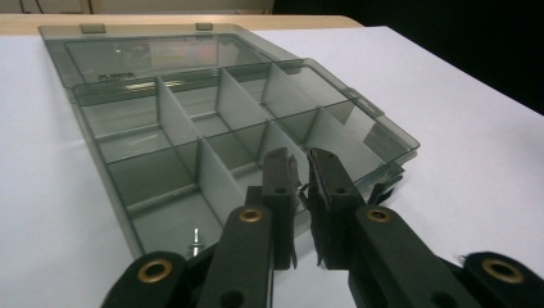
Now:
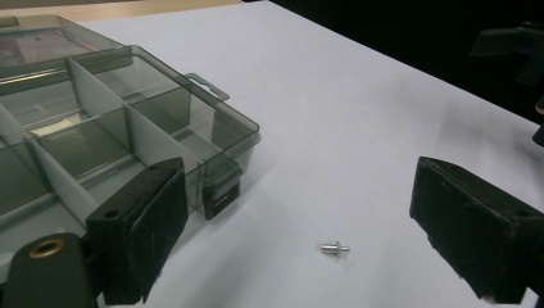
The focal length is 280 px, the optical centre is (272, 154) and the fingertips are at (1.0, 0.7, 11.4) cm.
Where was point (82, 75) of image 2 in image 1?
[281, 77]
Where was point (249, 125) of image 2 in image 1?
[408, 141]
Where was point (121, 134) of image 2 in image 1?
[301, 131]
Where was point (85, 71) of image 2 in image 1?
[285, 75]
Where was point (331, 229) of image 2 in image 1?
[465, 246]
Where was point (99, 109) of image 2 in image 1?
[286, 108]
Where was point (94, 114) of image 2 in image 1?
[281, 112]
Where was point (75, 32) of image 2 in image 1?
[251, 40]
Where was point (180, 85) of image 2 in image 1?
[346, 97]
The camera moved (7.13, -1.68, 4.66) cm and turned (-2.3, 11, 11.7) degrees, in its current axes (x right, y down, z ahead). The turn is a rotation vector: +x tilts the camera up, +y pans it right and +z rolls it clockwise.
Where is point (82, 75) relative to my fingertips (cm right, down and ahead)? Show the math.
In image 1: (281, 77)
Lens distortion: small
Corrected for the turn = (281, 77) rotated by (2.3, -11, -11.7) degrees = (209, 69)
Parallax in x = 209 - 82 = 127 px
Pixels from centre = 209 - 272 = -63 px
Depth = (focal length * move right - pixels from centre * move ahead) / parallax = (280 * 7.13 - (-63) * 4.66) / 127 = (1996.4 - (-293.58)) / 127 = 2289.98 / 127 = 18.0 cm
Right of the camera = (x - centre x) * depth / focal length = (82 - 272) * 18.0 / 280 = -12.2 cm
Down from the camera = (y - centre y) * depth / focal length = (75 - 154) * 18.0 / 280 = -5.1 cm
From the fingertips = (right, down, depth) - fingertips = (-12.2, -5.1, 18.0) - (1.0, 0.7, 11.4) = (-13.2, -5.8, 6.6) cm
Between the fingers? no
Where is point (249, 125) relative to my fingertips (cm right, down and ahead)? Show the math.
In image 1: (408, 141)
Lens distortion: small
Corrected for the turn = (408, 141) rotated by (2.3, -11, -11.7) degrees = (341, 111)
Parallax in x = 341 - 249 = 92 px
Pixels from centre = 341 - 272 = 69 px
Depth = (focal length * move right - pixels from centre * move ahead) / parallax = (280 * 7.13 - 69 * 4.66) / 92 = (1996.4 - 321.54) / 92 = 1674.86 / 92 = 18.2 cm
Right of the camera = (x - centre x) * depth / focal length = (249 - 272) * 18.2 / 280 = -1.5 cm
Down from the camera = (y - centre y) * depth / focal length = (125 - 154) * 18.2 / 280 = -1.9 cm
From the fingertips = (right, down, depth) - fingertips = (-1.5, -1.9, 18.2) - (1.0, 0.7, 11.4) = (-2.5, -2.6, 6.8) cm
Between the fingers? no
